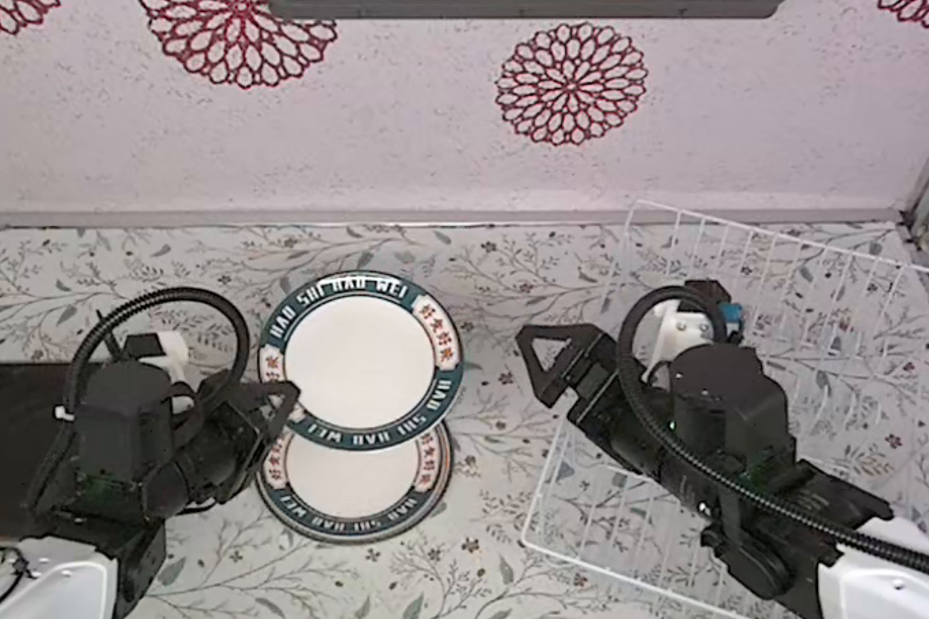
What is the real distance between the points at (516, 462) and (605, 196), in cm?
40.9
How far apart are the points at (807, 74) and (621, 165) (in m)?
0.23
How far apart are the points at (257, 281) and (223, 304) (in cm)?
48.0
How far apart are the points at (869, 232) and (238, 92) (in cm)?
77.1
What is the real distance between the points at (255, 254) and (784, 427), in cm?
72.4
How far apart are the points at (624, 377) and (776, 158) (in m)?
0.64
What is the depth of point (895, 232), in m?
1.24
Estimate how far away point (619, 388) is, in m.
0.72
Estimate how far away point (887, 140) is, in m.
1.21
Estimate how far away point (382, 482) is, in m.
0.99
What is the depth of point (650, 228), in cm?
123.8
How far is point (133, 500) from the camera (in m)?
0.69
